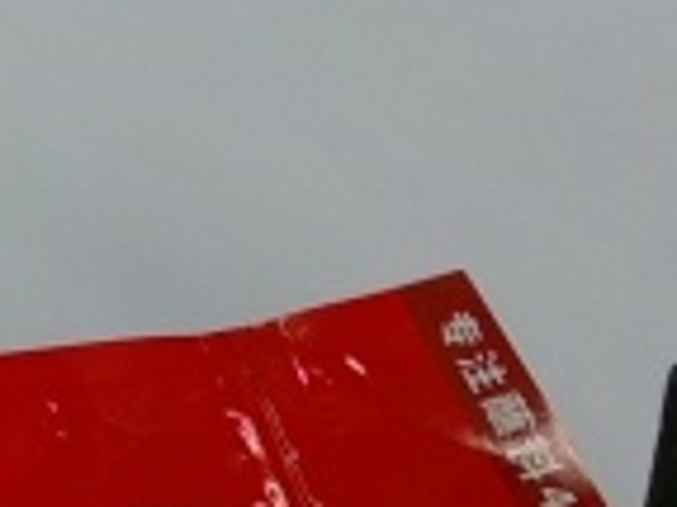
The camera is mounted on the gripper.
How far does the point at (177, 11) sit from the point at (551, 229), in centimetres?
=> 9.7
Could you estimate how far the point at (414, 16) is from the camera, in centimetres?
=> 27.1
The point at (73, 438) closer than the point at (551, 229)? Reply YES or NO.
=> YES.
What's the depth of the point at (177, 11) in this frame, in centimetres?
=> 24.3
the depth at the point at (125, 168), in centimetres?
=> 20.3
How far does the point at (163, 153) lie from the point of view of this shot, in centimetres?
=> 20.9
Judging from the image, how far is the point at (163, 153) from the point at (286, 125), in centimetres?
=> 3.1
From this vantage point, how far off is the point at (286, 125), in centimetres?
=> 22.8
